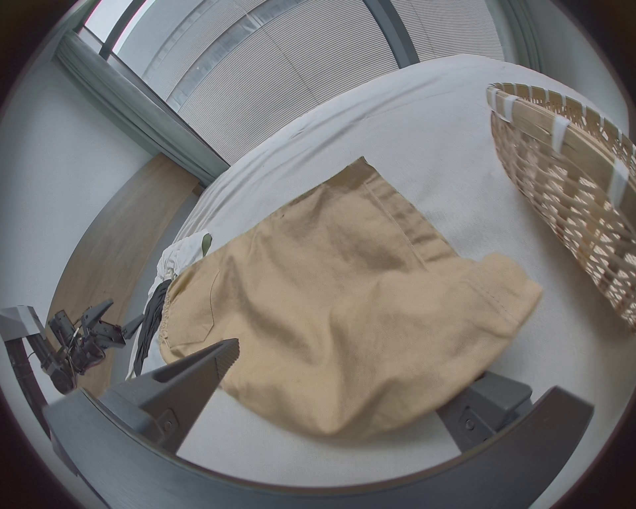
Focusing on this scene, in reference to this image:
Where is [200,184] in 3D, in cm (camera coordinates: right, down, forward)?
(-91.7, -55.3, 112.8)

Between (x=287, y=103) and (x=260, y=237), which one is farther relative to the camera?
(x=287, y=103)

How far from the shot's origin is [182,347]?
0.191 metres

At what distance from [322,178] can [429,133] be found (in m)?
0.179

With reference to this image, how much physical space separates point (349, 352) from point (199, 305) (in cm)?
22.4

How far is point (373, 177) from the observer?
0.611 feet

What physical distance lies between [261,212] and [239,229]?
69 millimetres

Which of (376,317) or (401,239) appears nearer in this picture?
(376,317)

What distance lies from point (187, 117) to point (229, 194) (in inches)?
39.02

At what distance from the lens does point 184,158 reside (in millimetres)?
919

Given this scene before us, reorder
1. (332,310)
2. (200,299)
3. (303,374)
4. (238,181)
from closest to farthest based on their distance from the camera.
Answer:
(303,374)
(332,310)
(200,299)
(238,181)

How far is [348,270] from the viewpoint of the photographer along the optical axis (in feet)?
0.487

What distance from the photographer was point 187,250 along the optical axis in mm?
422

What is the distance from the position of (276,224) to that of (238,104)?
117.3cm

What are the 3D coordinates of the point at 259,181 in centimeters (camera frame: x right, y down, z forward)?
(-15.9, -20.3, 43.7)

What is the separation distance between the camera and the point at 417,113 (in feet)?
0.751

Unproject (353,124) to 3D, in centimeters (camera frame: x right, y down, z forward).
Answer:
(8.2, -29.2, 32.4)

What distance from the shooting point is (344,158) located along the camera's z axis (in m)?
0.262

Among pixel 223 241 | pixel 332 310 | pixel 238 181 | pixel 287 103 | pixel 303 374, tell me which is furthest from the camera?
pixel 287 103

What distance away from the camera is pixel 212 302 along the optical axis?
8.24 inches

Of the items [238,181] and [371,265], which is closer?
[371,265]

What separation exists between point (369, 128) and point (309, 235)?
0.874 ft

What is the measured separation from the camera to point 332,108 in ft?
1.750
